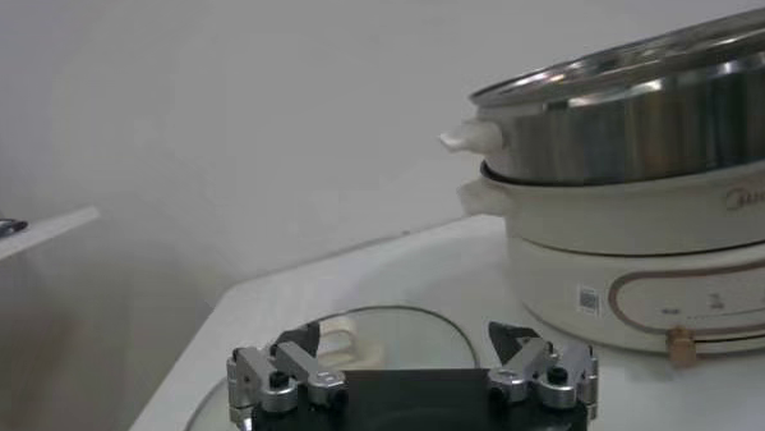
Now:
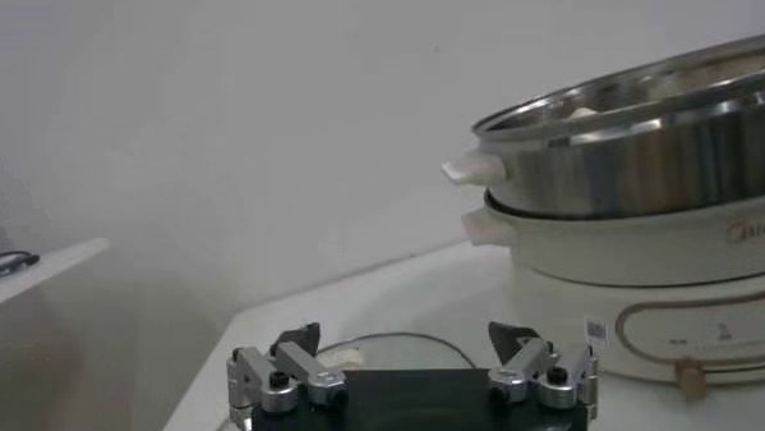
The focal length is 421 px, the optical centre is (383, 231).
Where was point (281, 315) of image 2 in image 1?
[275, 290]
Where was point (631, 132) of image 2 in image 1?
[631, 93]
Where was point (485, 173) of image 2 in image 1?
[482, 140]
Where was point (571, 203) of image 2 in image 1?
[568, 170]
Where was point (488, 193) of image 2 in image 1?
[484, 164]
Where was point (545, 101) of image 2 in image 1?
[545, 74]
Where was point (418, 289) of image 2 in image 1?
[412, 265]
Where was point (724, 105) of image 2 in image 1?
[727, 66]
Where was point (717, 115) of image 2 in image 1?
[719, 76]
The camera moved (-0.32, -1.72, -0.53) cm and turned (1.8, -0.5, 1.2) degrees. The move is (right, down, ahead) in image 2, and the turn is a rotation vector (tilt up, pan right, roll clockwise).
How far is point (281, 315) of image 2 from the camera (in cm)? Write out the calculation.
Match in image 1: (275, 290)
Lens distortion: small
Without the rotation = (275, 290) rotated by (-1.8, 0.5, -1.2) degrees = (280, 306)
Parallax in y = 306 - 315 = -9 px, too small to triangulate
Estimated depth: about 68.4 cm
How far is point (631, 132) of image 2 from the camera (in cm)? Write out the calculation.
Match in image 1: (631, 93)
Lens distortion: small
Without the rotation = (631, 93) rotated by (-1.8, 0.5, -1.2) degrees = (631, 102)
Parallax in y = 102 - 132 = -30 px
Pixels from centre = 102 - 231 = -129 px
Depth = (focal length * move down - pixels from centre * move ahead) / parallax = (421 * (-1.72) - (-129) * (-0.53)) / (-30) = (-724.12 - 68.37) / (-30) = -792.49 / (-30) = 26.4 cm
